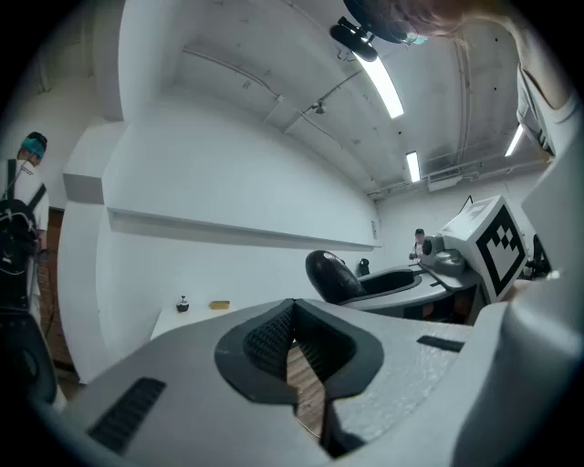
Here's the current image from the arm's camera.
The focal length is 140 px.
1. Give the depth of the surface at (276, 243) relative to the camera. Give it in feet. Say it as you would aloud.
five feet
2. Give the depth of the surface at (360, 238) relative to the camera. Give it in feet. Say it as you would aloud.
ten feet
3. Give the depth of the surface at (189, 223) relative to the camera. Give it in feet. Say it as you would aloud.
three feet
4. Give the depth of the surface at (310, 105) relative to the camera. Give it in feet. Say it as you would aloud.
five feet
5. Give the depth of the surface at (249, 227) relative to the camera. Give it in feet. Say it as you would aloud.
four feet
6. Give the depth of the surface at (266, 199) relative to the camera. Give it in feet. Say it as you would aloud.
five feet
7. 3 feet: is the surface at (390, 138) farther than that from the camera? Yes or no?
yes
